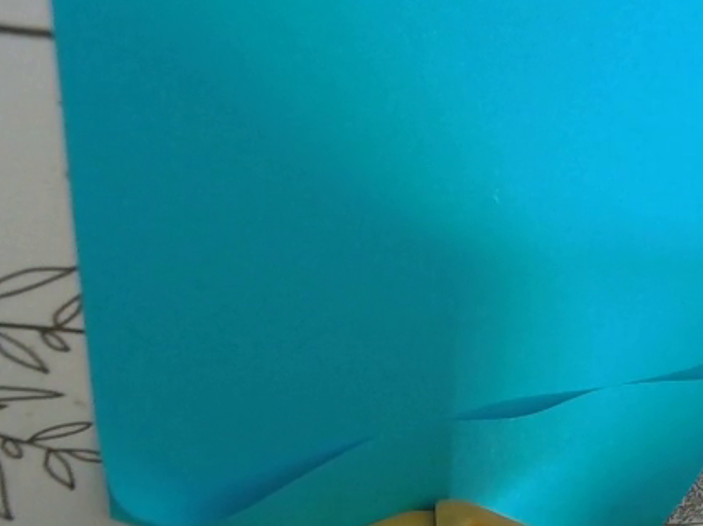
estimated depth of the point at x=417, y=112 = 2.5 in
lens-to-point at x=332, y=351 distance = 2.8 in
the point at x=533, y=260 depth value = 3.1 in
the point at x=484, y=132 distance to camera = 2.7 in
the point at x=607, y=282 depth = 3.4 in
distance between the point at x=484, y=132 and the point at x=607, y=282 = 1.3 in
